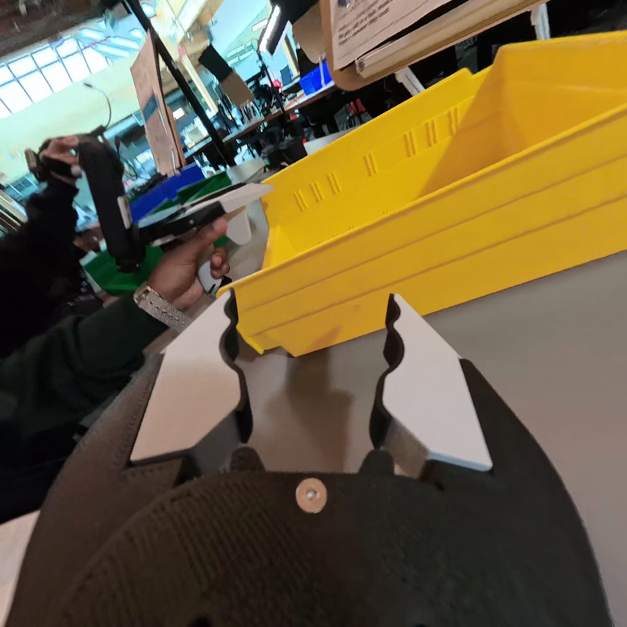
The camera is separated from the spot at <122, 155> by 4.99 m.
Of the spot at <9, 241> and the spot at <8, 17>, the one in front from the camera's view is the spot at <9, 241>.
The real-world distance between the spot at <8, 17> and the spot at <122, 155> is approximately 1.87 m.
The spot at <621, 27> has a depth from the camera of 1.99 m.
In camera coordinates, the spot at <449, 70> has a depth of 1.59 m.
Of the spot at <482, 47> and the spot at <3, 67>, the one in front from the camera's view is the spot at <482, 47>.
